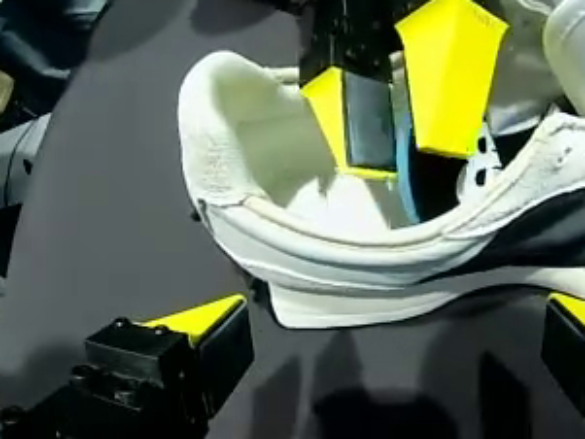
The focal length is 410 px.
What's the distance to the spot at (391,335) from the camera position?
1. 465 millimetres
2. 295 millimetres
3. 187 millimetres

3

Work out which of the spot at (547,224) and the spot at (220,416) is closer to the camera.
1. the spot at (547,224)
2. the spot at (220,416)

1

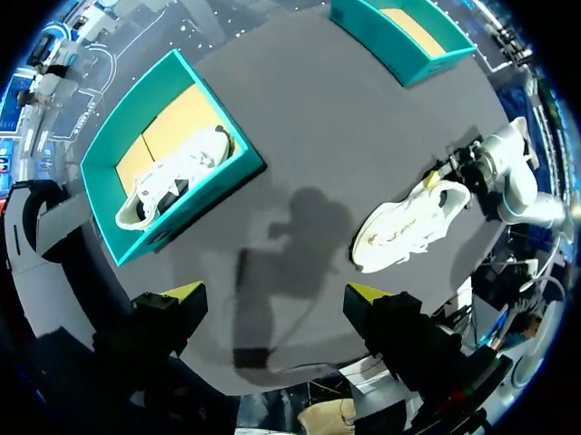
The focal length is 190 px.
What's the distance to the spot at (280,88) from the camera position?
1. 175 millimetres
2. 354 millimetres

2

